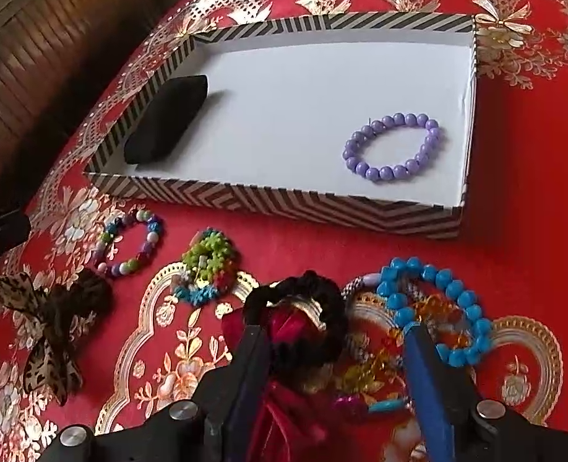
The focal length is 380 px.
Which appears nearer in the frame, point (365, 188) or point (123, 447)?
point (123, 447)

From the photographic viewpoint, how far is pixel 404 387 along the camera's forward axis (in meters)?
0.18

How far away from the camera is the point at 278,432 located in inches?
6.77

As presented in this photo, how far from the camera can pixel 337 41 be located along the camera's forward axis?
1.200 ft

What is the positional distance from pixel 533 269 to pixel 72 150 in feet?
1.72

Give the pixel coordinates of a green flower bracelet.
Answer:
(204, 266)

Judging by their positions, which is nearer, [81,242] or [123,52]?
[81,242]

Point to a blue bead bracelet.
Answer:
(433,309)

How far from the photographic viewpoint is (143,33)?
699mm

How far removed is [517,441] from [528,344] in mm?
140

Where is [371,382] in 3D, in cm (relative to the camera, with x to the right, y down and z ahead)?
(4.5, 8.1, 18.8)

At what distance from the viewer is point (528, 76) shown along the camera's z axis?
0.27m

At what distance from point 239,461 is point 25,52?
2.223 ft

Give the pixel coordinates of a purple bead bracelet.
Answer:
(391, 149)

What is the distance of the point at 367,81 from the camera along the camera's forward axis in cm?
31.7

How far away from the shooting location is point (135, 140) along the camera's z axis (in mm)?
340

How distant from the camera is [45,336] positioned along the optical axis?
262 millimetres

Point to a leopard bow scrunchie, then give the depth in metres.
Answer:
(53, 322), 0.271 metres

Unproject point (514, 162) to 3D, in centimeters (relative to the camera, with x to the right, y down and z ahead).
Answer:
(15.9, -4.9, 22.9)

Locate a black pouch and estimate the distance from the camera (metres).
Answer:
[165,117], 0.342 metres

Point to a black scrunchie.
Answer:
(294, 305)

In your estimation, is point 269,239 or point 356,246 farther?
point 269,239

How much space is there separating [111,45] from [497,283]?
29.81 inches
